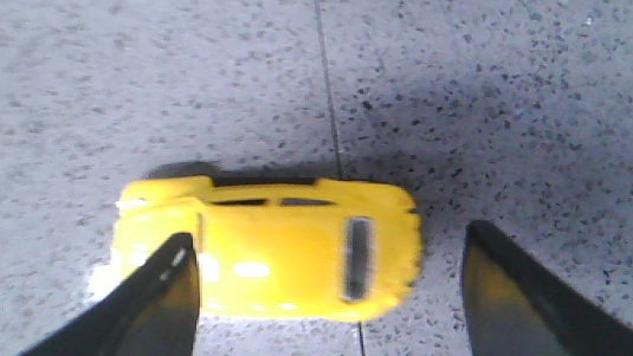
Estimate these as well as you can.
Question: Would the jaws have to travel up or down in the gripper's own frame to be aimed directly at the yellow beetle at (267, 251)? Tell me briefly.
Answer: Move the gripper down.

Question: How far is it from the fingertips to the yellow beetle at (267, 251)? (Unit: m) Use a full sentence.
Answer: The separation between the fingertips and the yellow beetle at (267, 251) measures 0.062m.

